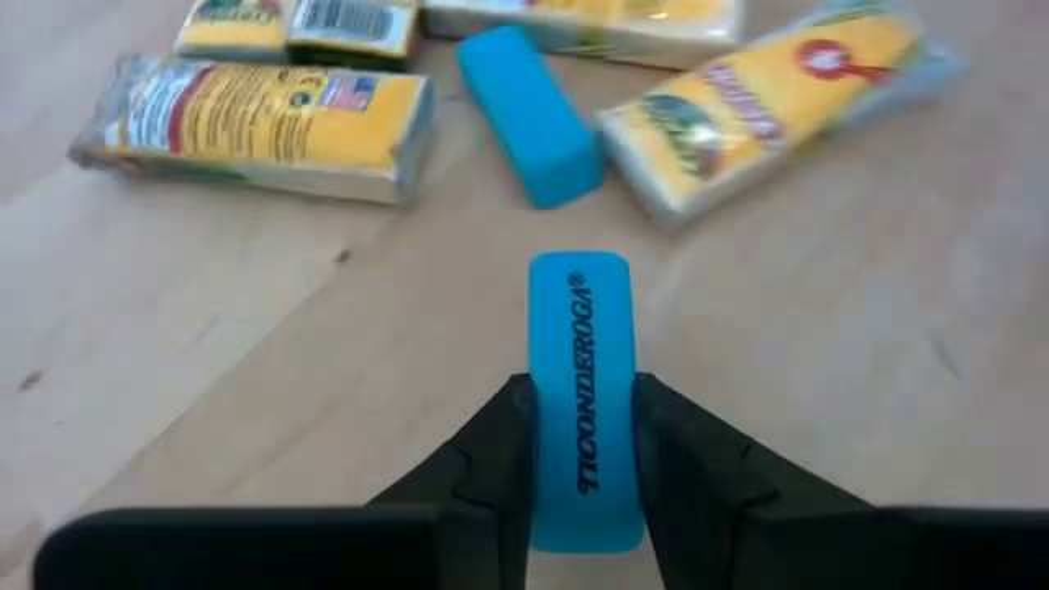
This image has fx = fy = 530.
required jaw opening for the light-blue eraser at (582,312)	1.6 cm
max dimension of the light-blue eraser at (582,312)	5.1 cm
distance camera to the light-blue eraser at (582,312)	9.3 cm
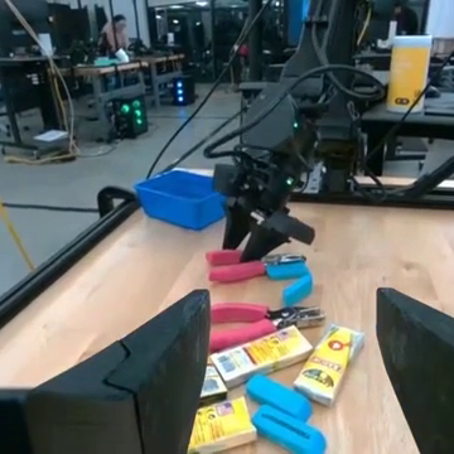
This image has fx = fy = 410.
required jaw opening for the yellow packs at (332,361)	3.4 cm
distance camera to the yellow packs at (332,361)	37.0 cm
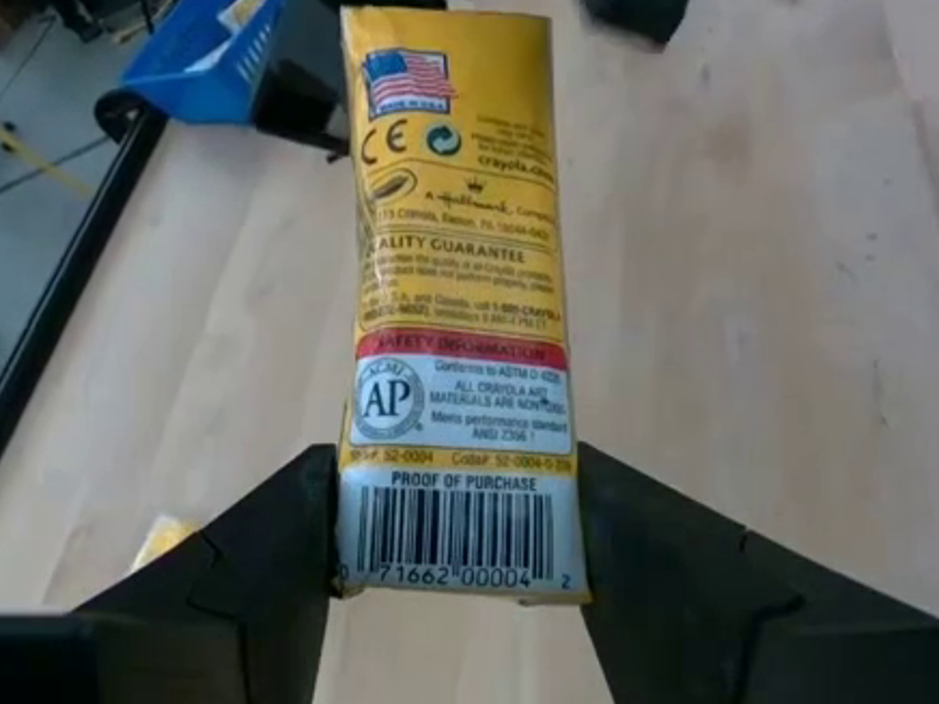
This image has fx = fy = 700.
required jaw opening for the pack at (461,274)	2.6 cm
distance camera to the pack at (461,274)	8.9 cm
